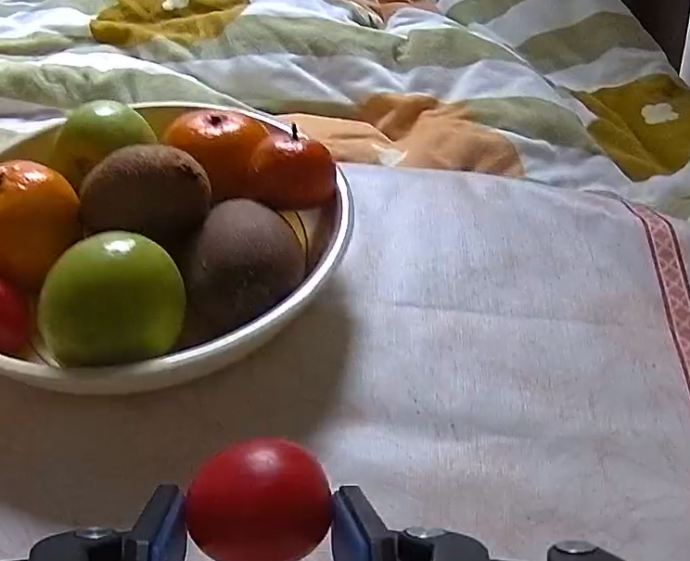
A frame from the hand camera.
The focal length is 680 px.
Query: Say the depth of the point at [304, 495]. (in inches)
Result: About 5.1 inches.
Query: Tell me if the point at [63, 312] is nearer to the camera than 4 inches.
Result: No.
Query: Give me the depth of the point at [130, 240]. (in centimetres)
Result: About 24.2 centimetres.
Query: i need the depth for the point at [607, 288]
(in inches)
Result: About 12.7 inches.
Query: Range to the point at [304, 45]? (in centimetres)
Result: About 83.5 centimetres.
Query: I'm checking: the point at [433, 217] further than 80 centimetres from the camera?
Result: No.
